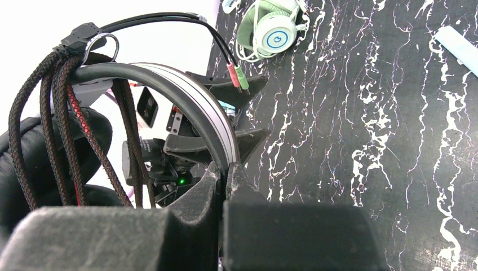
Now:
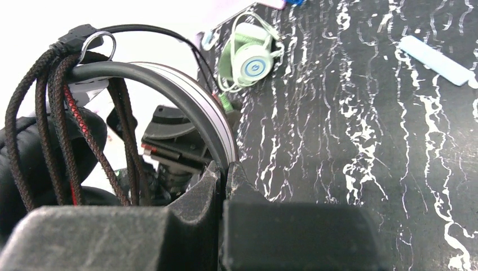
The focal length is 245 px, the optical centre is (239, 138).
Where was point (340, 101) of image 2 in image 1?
[361, 86]
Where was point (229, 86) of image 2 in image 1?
[246, 55]
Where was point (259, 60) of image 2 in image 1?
[283, 31]
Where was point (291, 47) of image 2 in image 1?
[317, 22]
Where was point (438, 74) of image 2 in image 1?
[469, 71]
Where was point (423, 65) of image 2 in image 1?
[455, 60]
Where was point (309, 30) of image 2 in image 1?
[340, 6]
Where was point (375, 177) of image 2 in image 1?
[383, 166]
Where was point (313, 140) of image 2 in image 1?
[326, 122]
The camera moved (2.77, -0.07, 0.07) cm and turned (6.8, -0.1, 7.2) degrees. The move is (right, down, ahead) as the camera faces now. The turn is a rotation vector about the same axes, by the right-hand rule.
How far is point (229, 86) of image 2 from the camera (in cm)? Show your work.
Match in image 1: (246, 55)
Lens distortion: small
Without the rotation = (246, 55) rotated by (-6.8, 0.1, -7.2) degrees = (238, 86)
Parallax in x = 238 − 229 = 9 px, too small to triangulate
Estimated depth ≈ 77.6 cm
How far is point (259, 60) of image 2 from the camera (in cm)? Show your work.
Match in image 1: (283, 31)
Lens distortion: small
Without the rotation = (283, 31) rotated by (-6.8, 0.1, -7.2) degrees = (270, 60)
Parallax in x = 270 − 259 = 11 px
Pixels from centre = 270 − 239 = 31 px
Depth = (focal length × move right − pixels from centre × move ahead) / parallax = (245 × 2.77 − 31 × 0.07) / 11 = (678.65 − 2.17) / 11 = 676.48 / 11 = 61.5 cm
